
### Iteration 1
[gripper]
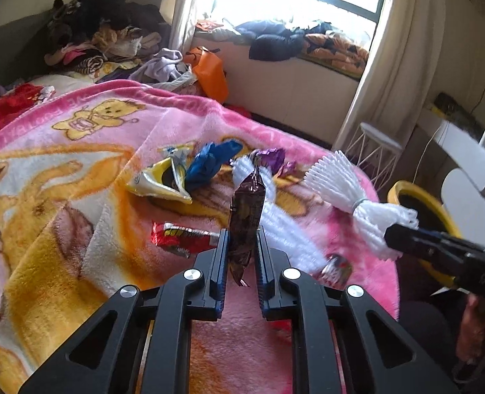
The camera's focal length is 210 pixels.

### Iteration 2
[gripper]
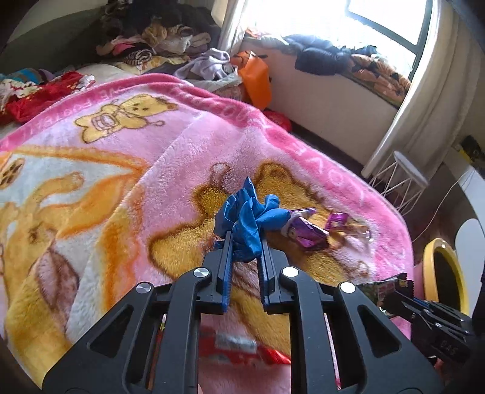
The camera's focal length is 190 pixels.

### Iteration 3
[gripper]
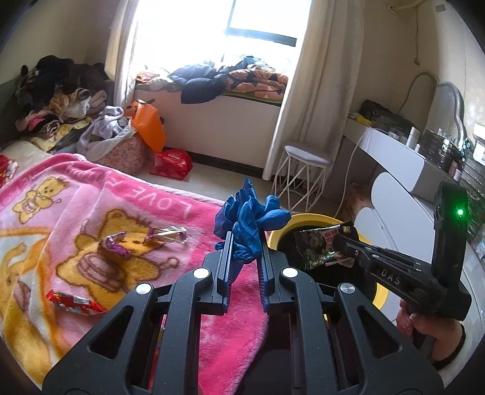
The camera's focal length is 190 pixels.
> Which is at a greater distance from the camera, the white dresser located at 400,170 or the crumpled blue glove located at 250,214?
The white dresser.
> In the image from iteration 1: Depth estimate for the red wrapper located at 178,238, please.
It's roughly 6.1 inches from the lens.
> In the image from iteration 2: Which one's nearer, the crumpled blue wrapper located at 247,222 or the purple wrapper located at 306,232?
The crumpled blue wrapper is in front.
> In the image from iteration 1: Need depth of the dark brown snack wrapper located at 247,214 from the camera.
Around 4.2 inches.
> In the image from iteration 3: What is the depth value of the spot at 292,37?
58.0 inches from the camera.
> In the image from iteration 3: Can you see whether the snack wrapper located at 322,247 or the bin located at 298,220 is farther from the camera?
The farther one is the bin.
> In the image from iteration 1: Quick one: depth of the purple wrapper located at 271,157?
The camera is 10.0 inches from the purple wrapper located at 271,157.
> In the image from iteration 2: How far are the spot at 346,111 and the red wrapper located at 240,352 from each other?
Close to 58.1 inches.
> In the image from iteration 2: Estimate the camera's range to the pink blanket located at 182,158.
It's 8.0 inches away.
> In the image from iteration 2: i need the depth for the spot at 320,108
49.2 inches or so.
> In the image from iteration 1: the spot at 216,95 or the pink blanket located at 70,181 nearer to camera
The pink blanket located at 70,181 is in front.
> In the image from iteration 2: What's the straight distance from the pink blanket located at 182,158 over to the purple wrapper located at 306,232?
It comes to 6.0 inches.
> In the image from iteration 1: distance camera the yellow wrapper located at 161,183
Its depth is about 8.3 inches.
